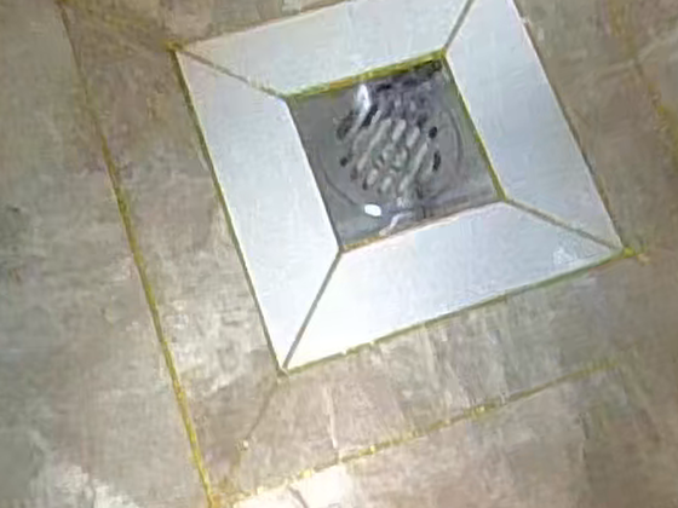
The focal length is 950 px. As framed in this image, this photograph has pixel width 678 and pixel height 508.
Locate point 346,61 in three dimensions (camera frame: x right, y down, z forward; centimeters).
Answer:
(0.5, -11.9, 58.3)

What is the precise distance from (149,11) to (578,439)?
35.9 centimetres

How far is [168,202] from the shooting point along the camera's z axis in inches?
21.72

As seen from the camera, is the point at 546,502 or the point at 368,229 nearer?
the point at 546,502

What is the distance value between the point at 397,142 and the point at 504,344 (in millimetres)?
138

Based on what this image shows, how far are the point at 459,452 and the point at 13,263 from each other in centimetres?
26.8

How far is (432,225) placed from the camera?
552 millimetres

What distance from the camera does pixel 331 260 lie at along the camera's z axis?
0.547 meters

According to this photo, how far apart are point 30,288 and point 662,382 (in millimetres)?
356

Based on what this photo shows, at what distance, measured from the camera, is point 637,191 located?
55.3cm

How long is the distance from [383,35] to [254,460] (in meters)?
0.269

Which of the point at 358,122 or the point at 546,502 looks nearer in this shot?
the point at 546,502

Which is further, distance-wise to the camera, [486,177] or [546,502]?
[486,177]

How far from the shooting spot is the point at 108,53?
0.577m

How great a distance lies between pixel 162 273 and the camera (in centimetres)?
53.7

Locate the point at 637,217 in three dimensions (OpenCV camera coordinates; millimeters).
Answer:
(175, -22, 550)

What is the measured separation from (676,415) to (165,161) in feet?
1.065

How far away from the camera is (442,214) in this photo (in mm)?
555

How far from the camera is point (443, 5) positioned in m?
0.594

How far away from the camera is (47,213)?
21.56 inches

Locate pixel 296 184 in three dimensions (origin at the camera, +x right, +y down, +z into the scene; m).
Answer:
(-0.025, -0.041, 0.560)
